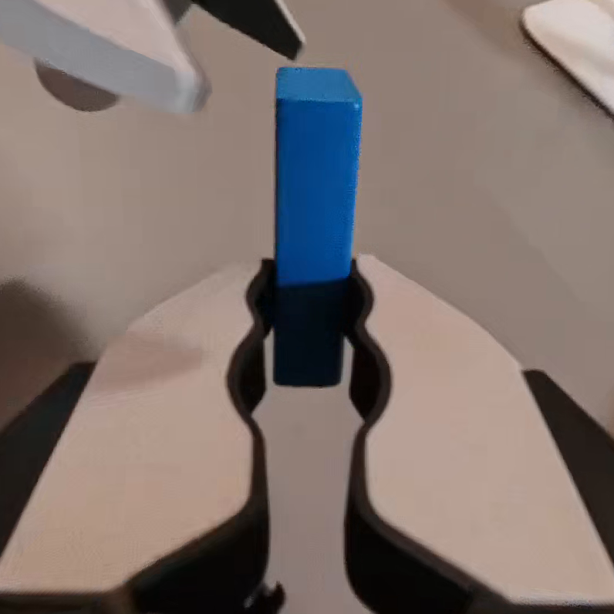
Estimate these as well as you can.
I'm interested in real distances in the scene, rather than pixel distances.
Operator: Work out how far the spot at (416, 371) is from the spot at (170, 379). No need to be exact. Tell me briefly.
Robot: They're about 4 centimetres apart.
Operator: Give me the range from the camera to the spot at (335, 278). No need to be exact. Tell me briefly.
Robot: It's about 12 centimetres away.
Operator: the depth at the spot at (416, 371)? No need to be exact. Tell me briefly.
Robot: It's 10 centimetres away.
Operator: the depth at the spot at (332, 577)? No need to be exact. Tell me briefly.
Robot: The camera is 19 centimetres from the spot at (332, 577).
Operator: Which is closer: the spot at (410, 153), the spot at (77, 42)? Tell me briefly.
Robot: The spot at (77, 42) is the nearer one.
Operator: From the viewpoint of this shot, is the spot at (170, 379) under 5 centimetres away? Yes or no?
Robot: No
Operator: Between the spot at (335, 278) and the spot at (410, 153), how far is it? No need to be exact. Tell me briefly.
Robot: About 21 centimetres apart.
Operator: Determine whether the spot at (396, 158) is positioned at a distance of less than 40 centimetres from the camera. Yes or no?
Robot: Yes
